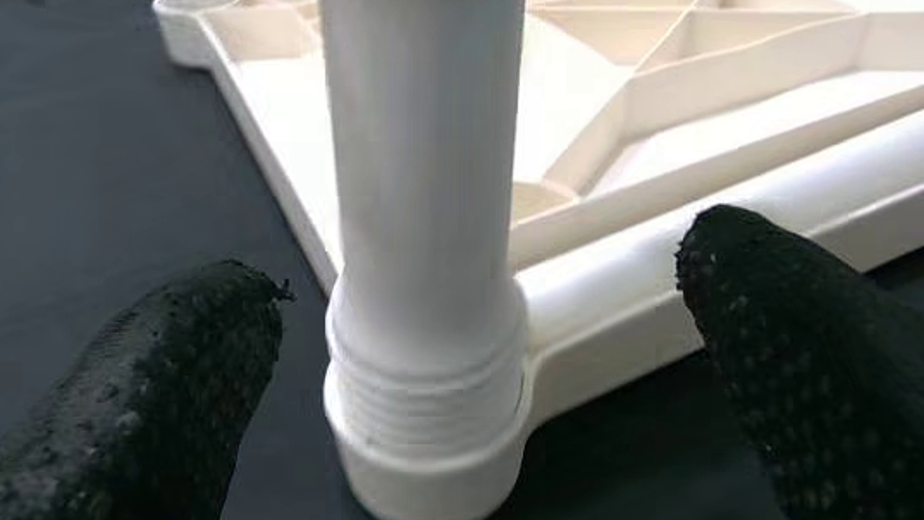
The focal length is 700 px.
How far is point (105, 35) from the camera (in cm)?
47.7
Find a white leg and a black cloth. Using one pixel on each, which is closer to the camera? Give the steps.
White leg: pixel (422, 12), depth ~ 11.2 cm
Black cloth: pixel (66, 171), depth ~ 35.2 cm
Comparison: 11.2 < 35.2
Closer: white leg
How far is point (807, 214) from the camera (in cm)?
21.3
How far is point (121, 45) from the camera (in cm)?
46.4
